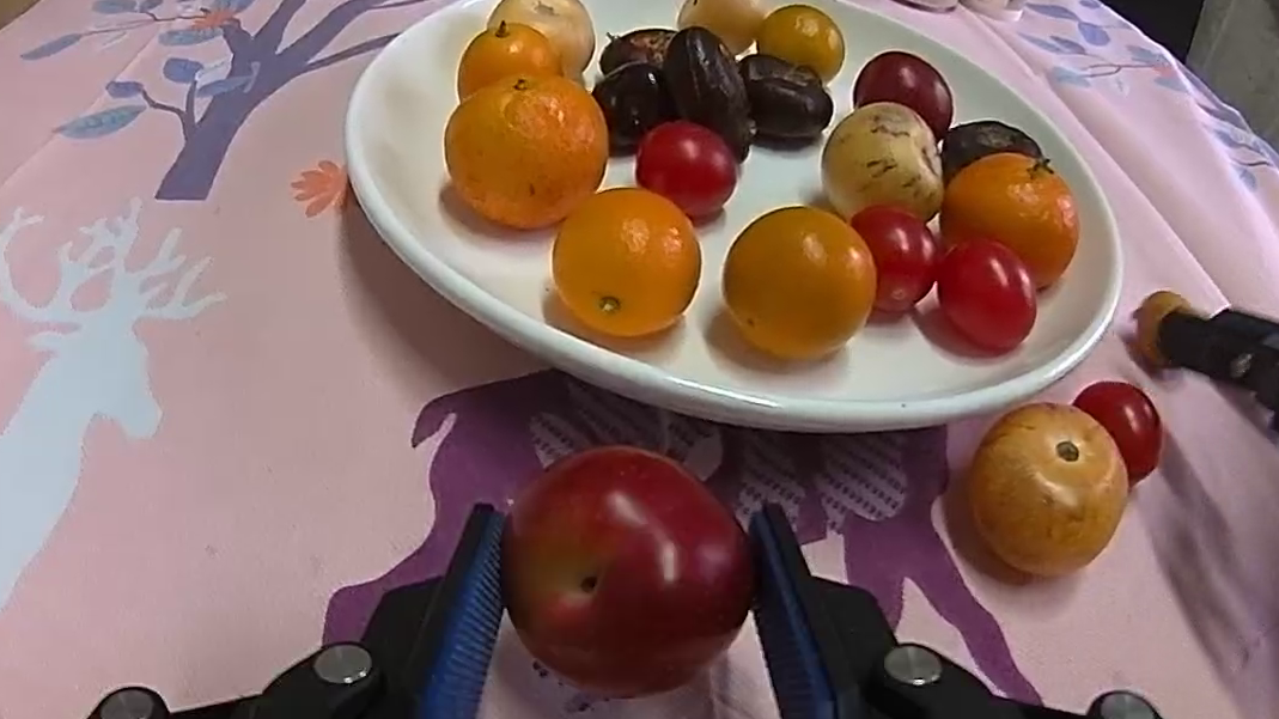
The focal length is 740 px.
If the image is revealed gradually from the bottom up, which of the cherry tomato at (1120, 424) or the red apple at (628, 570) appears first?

the red apple

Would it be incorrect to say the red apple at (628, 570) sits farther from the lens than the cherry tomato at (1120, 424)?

yes

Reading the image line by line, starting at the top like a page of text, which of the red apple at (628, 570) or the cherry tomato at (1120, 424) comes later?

the red apple

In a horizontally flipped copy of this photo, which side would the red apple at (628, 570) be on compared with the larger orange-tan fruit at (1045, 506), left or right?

right

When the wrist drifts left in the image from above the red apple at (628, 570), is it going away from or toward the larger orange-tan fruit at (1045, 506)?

away from

